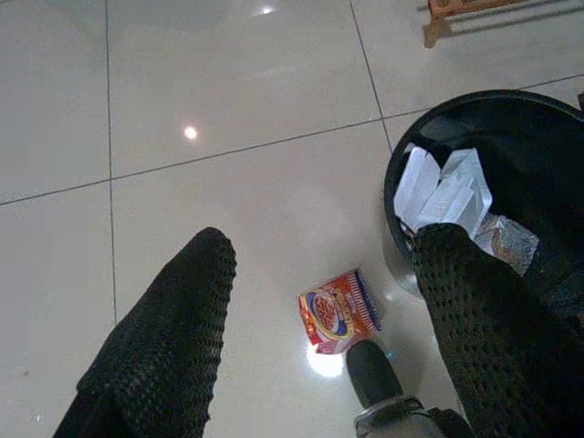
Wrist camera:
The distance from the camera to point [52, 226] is 728 mm.
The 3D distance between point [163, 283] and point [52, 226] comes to 793 mm.
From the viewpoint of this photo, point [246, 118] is 740 mm away.
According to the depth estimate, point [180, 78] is 785 mm from the camera.
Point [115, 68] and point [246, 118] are 324 mm apart.
